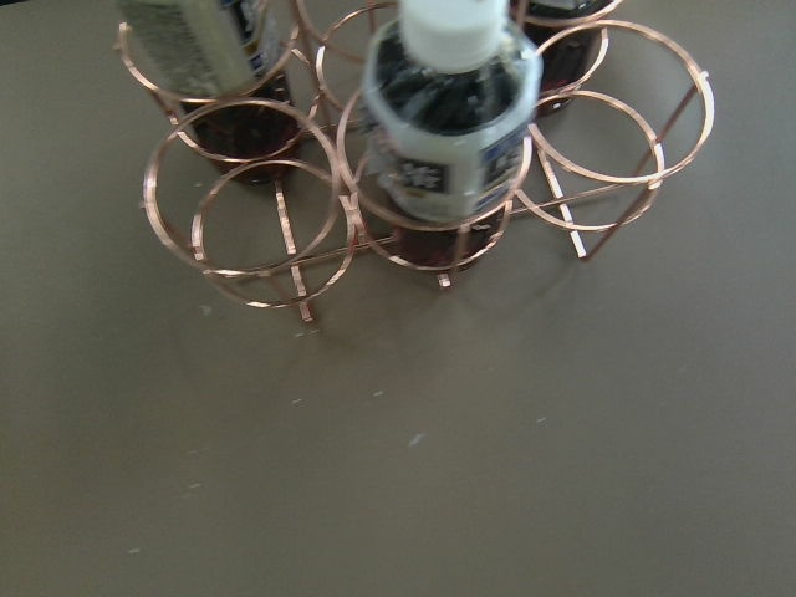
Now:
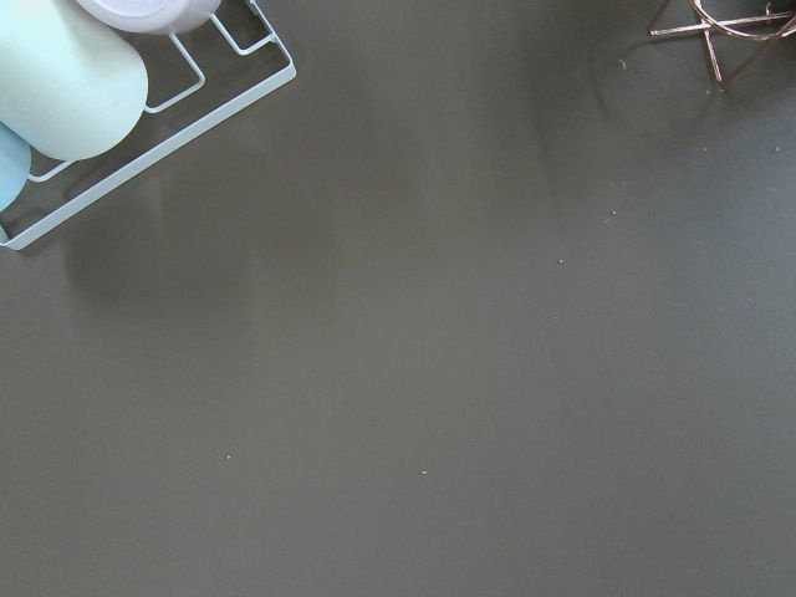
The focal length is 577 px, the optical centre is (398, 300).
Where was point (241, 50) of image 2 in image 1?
out of view
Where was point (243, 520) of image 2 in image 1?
out of view
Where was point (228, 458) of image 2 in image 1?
out of view
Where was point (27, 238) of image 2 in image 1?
out of view
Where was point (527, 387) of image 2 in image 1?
out of view
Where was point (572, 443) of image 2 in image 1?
out of view
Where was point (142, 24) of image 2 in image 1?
out of view
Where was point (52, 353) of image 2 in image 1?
out of view
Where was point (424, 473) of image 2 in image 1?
out of view
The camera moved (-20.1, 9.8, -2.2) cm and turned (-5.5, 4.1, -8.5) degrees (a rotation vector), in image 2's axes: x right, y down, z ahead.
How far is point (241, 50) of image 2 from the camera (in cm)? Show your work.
Same point in image 1: out of view, so can't triangulate
Depth ~ 40.6 cm
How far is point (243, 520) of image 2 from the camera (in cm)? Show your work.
Same point in image 1: out of view, so can't triangulate
Depth ~ 36.7 cm
